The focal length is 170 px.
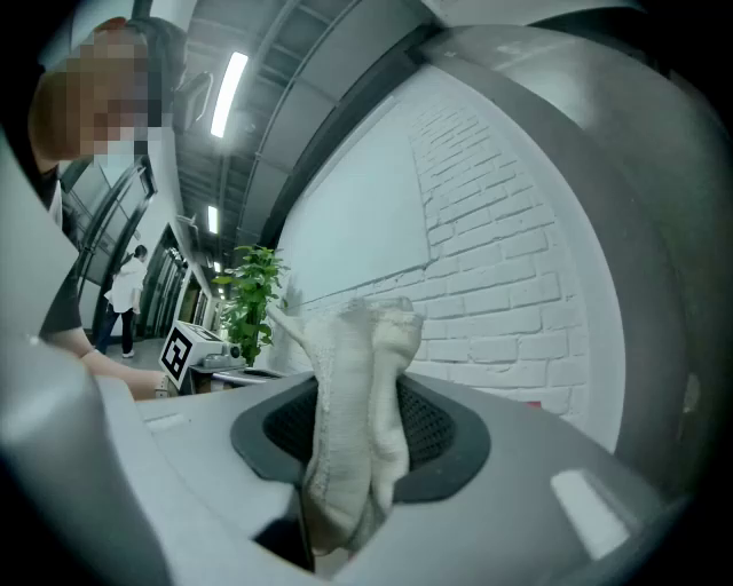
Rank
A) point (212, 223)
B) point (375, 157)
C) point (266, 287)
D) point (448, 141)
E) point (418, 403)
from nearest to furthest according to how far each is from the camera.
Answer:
point (418, 403) → point (448, 141) → point (375, 157) → point (266, 287) → point (212, 223)

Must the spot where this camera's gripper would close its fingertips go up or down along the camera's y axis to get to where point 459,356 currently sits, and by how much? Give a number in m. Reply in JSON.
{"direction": "down", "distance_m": 0.133}

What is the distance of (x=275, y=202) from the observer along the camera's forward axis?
268.2 centimetres

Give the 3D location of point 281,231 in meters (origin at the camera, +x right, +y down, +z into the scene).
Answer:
(-1.773, -1.169, 3.375)

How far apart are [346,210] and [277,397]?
1.246 m

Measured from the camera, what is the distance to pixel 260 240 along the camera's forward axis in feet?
11.896

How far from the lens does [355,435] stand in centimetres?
7.8

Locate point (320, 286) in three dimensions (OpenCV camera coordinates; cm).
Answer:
(-29.8, -0.1, 113.3)

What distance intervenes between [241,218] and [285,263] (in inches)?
80.46

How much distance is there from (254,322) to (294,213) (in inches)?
80.26

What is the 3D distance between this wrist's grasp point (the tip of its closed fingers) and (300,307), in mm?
1301

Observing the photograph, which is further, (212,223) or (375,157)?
(212,223)

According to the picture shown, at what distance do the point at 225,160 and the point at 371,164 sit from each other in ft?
8.887

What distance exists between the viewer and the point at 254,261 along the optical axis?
129.7 cm

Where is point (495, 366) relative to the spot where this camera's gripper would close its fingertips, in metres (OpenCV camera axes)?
(0.319, 0.139, 0.228)

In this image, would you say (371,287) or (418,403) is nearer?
(418,403)

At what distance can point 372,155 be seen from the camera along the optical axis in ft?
3.677

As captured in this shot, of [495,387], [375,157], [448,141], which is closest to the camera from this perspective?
[495,387]

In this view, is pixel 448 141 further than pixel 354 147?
No

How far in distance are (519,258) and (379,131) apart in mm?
1531

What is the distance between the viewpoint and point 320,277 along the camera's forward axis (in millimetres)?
1168

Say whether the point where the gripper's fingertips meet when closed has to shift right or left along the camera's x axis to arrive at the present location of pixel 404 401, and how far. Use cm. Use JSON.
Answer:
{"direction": "right", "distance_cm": 3.0}

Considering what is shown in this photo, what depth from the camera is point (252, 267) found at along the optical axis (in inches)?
47.65

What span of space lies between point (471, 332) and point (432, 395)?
41.7cm

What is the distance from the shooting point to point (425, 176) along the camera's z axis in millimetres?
668

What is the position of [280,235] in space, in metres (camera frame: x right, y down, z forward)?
(-1.778, -1.085, 3.344)

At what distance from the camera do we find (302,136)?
5.666ft
